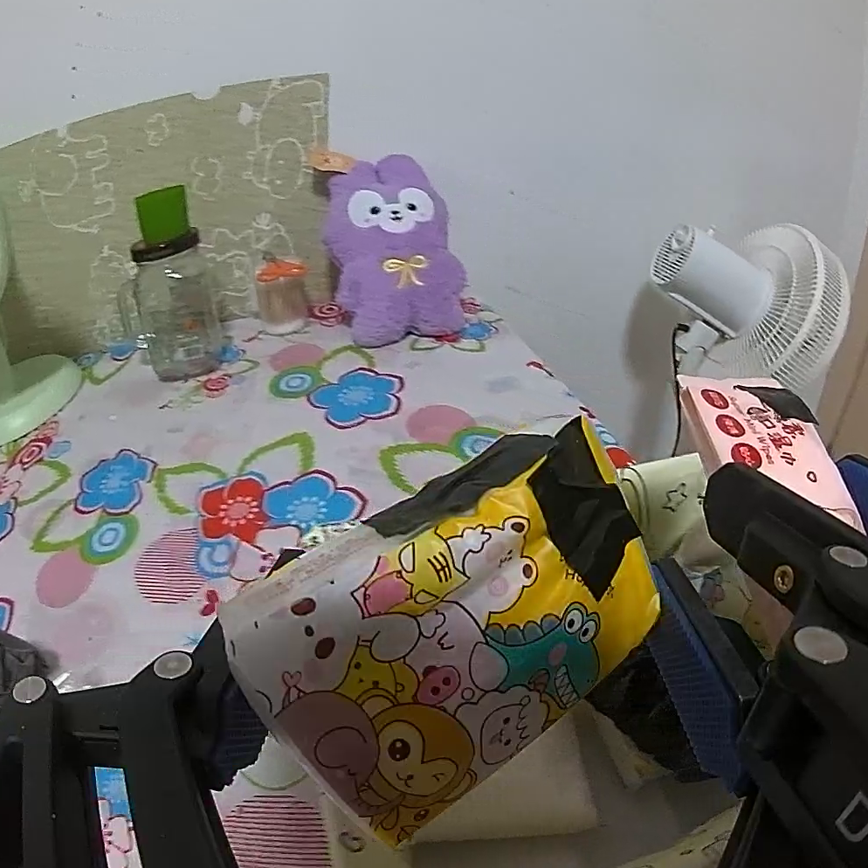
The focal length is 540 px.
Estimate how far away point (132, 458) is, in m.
0.383
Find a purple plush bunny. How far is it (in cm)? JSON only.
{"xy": [384, 227], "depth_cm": 52.4}
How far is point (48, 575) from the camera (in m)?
0.273
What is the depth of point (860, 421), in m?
1.005
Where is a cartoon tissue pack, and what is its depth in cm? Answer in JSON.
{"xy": [409, 653], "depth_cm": 7.6}
